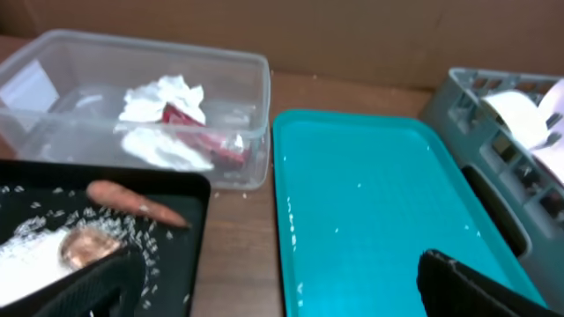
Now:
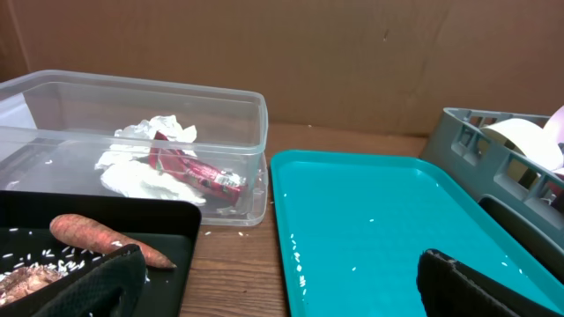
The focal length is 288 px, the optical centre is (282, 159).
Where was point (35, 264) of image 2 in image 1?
[83, 221]
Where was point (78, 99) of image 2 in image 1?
[88, 58]
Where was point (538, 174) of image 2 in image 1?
[517, 153]
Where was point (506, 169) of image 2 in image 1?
[492, 142]
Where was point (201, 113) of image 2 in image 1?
[207, 74]
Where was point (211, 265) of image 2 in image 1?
[221, 225]
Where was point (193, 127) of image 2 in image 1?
[200, 87]
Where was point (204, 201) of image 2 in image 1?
[213, 166]
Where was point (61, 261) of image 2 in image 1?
[102, 219]
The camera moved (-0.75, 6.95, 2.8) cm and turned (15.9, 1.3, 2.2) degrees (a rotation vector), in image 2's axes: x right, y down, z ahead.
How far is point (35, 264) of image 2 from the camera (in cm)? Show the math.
Match in image 1: (83, 221)
Lens distortion: small
Without the rotation = (83, 221) rotated by (-15.9, -1.3, -2.2) degrees = (54, 324)
Parallax in y = 324 − 264 = 60 px
Pixels from centre = 324 − 159 = 165 px
Depth = (focal length × move down − pixels from centre × move ahead) ÷ parallax = (288 × 6.95 − 165 × 2.8) ÷ 60 = (2001.6 − 462) ÷ 60 = 1539.6 ÷ 60 = 25.7 cm
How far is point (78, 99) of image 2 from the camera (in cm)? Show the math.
Match in image 1: (88, 58)
Lens distortion: small
Without the rotation = (88, 58) rotated by (-15.9, -1.3, -2.2) degrees = (87, 148)
Parallax in y = 148 − 99 = 49 px
Pixels from centre = 148 − 159 = -11 px
Depth = (focal length × move down − pixels from centre × move ahead) ÷ parallax = (288 × 6.95 − (-11) × 2.8) ÷ 49 = (2001.6 − (-30.8)) ÷ 49 = 2032.4 ÷ 49 = 41.5 cm
